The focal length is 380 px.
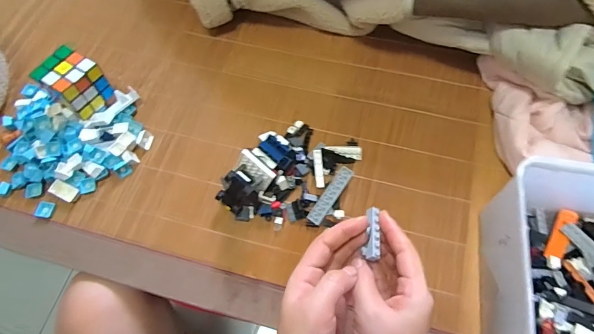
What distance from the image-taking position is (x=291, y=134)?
50.4cm

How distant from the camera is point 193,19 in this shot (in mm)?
599

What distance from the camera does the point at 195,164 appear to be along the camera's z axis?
1.623 feet

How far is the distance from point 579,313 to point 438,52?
36.8 centimetres

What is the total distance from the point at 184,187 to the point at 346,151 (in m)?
0.213

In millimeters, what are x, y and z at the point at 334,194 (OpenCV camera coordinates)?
(46, 33, 460)

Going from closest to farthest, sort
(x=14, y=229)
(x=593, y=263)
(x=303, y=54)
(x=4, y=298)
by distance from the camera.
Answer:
1. (x=593, y=263)
2. (x=14, y=229)
3. (x=303, y=54)
4. (x=4, y=298)

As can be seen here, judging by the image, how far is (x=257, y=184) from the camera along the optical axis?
45.2 centimetres

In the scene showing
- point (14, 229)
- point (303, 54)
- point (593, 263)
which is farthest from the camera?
point (303, 54)

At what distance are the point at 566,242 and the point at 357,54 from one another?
14.01 inches

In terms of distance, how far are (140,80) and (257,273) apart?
1.085 ft

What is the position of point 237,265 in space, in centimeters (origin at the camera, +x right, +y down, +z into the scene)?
(-7.0, 11.6, 44.4)

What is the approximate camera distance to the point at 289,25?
0.598m

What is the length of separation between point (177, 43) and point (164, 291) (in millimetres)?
370

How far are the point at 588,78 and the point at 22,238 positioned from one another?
668mm

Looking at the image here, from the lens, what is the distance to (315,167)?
473 millimetres

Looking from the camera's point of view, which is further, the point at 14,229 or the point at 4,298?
the point at 4,298

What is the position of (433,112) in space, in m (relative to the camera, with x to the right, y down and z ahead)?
(0.187, -0.074, 0.514)

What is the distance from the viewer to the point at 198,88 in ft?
1.768

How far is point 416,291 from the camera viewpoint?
29.3 cm

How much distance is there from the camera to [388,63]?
551 millimetres

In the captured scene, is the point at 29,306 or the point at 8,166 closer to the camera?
the point at 8,166
